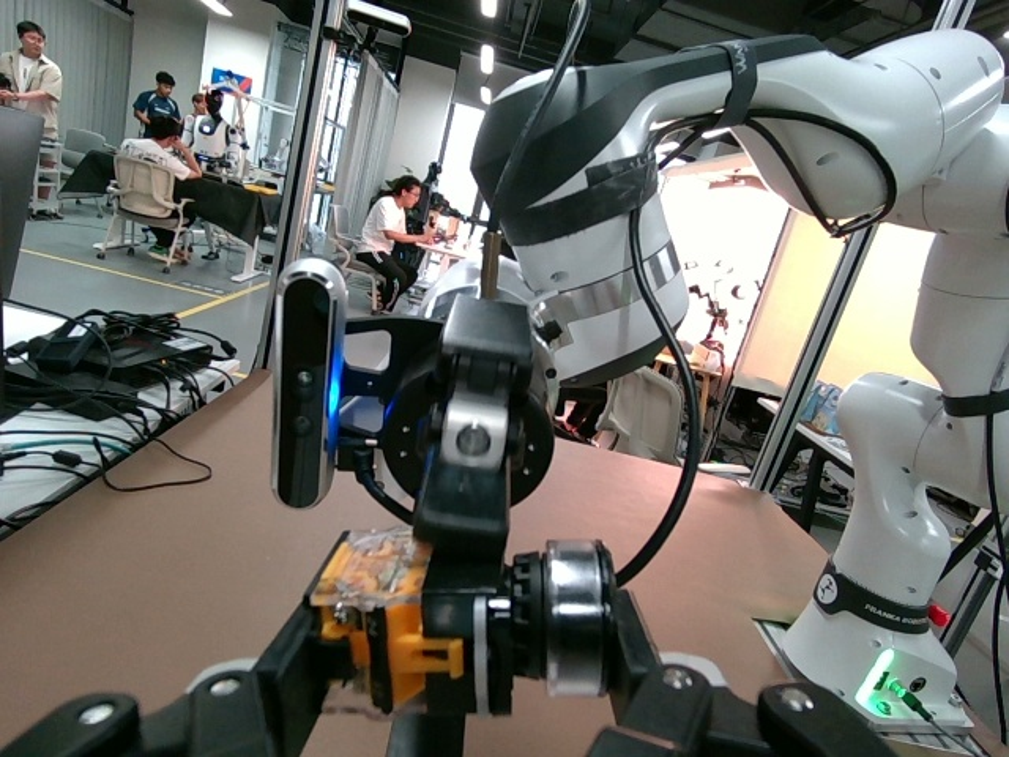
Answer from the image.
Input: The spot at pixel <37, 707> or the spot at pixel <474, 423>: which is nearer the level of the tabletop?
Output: The spot at pixel <37, 707>.
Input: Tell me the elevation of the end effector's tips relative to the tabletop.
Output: 35.4 cm.
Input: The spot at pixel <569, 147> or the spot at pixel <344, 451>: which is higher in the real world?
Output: The spot at pixel <569, 147>.
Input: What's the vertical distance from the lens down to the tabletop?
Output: 45.5 cm.
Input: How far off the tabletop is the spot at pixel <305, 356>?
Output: 38.9 cm.
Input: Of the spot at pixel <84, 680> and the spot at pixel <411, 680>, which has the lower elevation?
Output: The spot at pixel <84, 680>.
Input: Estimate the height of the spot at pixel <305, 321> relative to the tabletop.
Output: 40.2 cm.
